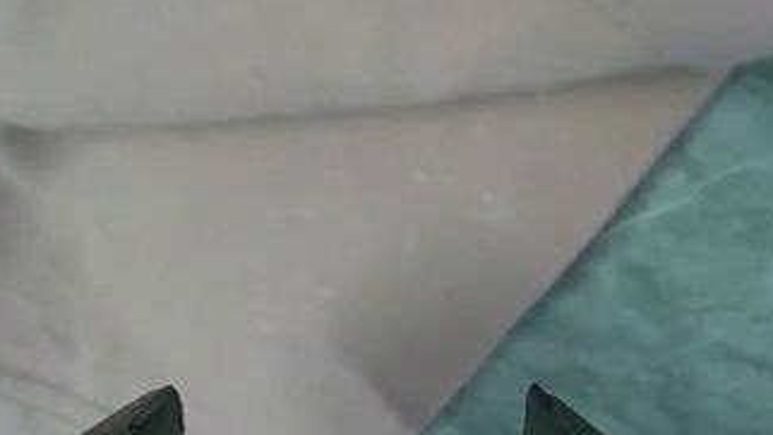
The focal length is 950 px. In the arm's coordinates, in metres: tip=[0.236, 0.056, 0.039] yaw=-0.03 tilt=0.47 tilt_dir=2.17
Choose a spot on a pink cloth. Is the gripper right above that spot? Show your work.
Pink cloth: pixel (195, 58)
Going straight down, the gripper lands at: (400, 321)
Offset right in the image ~ -0.029 m
Offset up in the image ~ 0.049 m
Image right, in the arm's axes = (cos(yaw), sin(yaw)) = (cos(-0.03), sin(-0.03)) = (1.000, -0.030)
Image up, in the arm's axes = (-sin(yaw), cos(yaw)) = (0.030, 1.000)
Move = offset right * image right + offset up * image up = -0.029 * (1.000, -0.030) + 0.049 * (0.030, 1.000) = (-0.028, 0.050) m
New position = tip + move = (0.236, 0.056) + (-0.028, 0.050) = (0.208, 0.106) m
Distance to move = sqrt((-0.028)**2 + 0.050**2) = 0.057 m
Lined up (within 0.02 m)? 0.057 >= 0.02, so no
